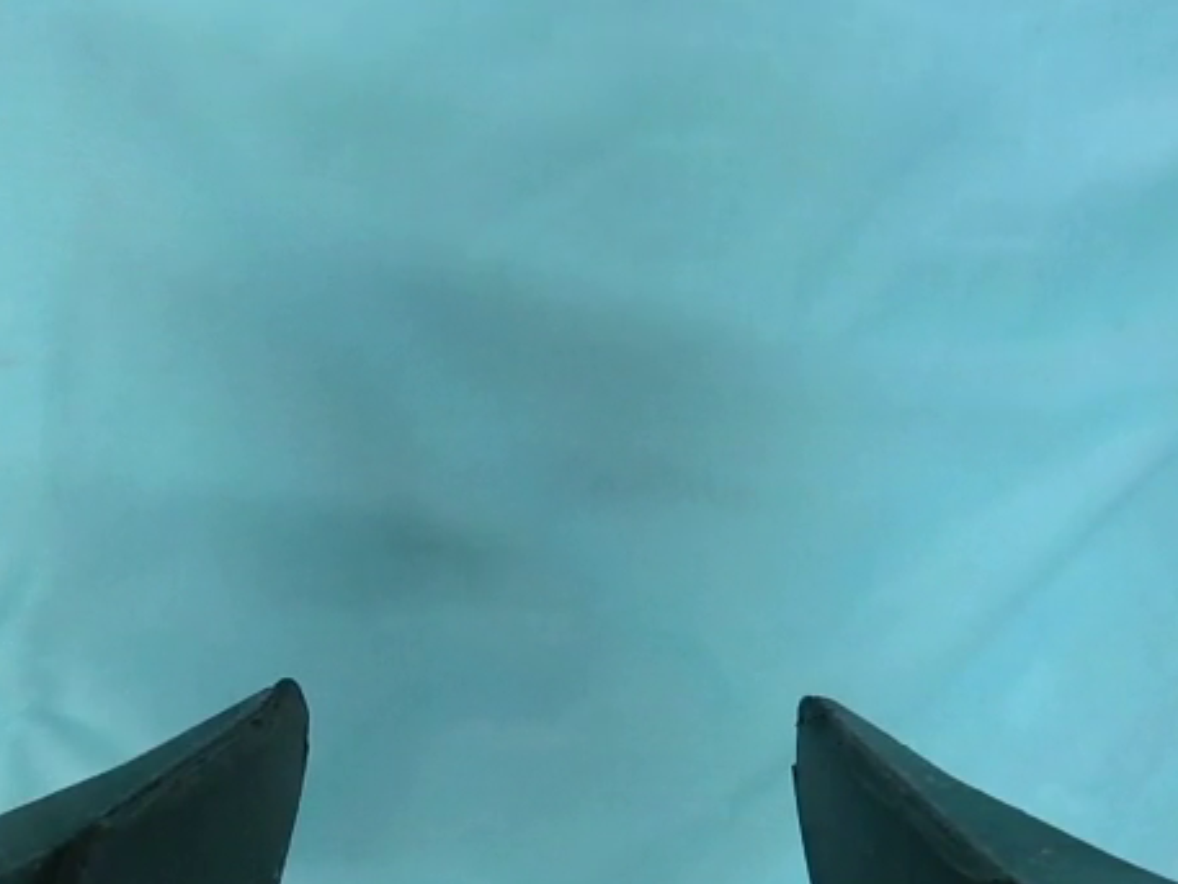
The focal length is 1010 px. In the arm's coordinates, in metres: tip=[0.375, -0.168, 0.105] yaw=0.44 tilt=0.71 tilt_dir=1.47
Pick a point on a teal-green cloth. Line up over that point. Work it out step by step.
Teal-green cloth: at (576, 369)
Spot straight below the gripper: (393, 563)
Error right in the picture ~ 0.045 m
Error up in the picture ~ 0.043 m
Picture right, in the arm's axes = (cos(yaw), sin(yaw)) = (cos(0.44), sin(0.44)) = (0.905, 0.426)
Picture up, in the arm's axes = (-sin(yaw), cos(yaw)) = (-0.426, 0.905)
Move = error right * picture right + error up * picture up = 0.045 * (0.905, 0.426) + 0.043 * (-0.426, 0.905) = (0.022, 0.058) m
Target = tip + move = (0.375, -0.168) + (0.022, 0.058) = (0.397, -0.110) m
Length of the move = sqrt(0.022**2 + 0.058**2) = 0.062 m
Lined up before the move (within 0.02 m)? 0.062 >= 0.02, so no
